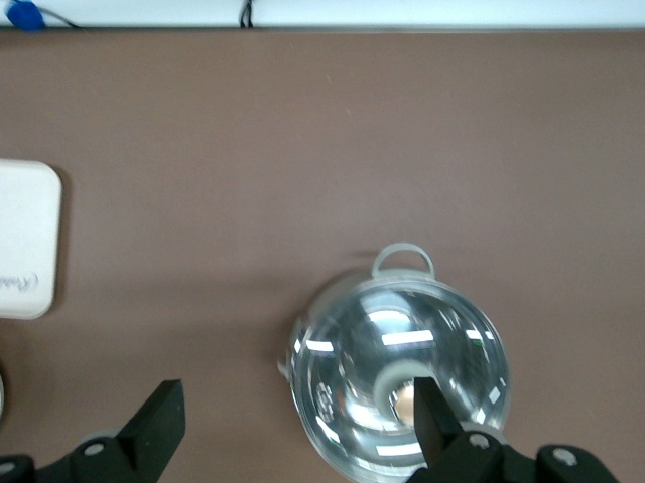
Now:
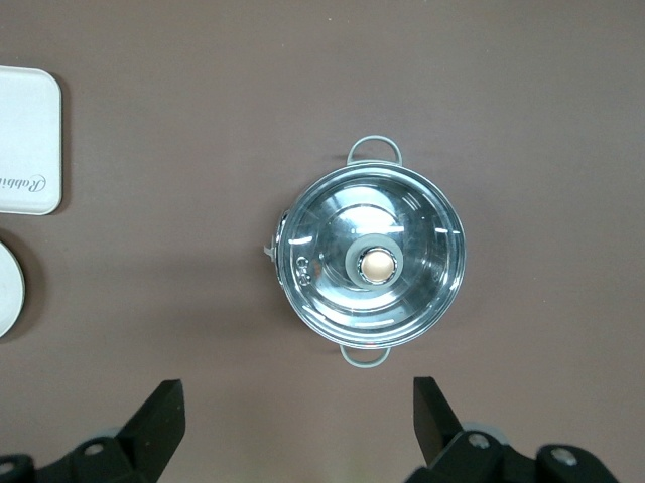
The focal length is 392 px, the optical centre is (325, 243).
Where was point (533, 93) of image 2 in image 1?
[565, 186]
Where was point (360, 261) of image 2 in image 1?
[393, 396]
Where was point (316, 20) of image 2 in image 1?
[335, 113]
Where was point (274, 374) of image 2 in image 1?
out of view
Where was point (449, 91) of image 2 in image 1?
[477, 184]
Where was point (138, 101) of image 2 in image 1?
[143, 194]
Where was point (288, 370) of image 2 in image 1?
out of view
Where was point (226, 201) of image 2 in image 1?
[235, 302]
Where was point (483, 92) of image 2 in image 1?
[512, 185]
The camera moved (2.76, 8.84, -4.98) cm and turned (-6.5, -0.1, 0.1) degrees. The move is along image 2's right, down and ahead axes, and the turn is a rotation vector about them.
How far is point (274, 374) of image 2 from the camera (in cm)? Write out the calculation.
In image 1: out of view, so can't triangulate
Depth by eye: about 65.0 cm
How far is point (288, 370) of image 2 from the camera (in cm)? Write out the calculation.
In image 1: out of view, so can't triangulate
Depth by eye: about 65.0 cm
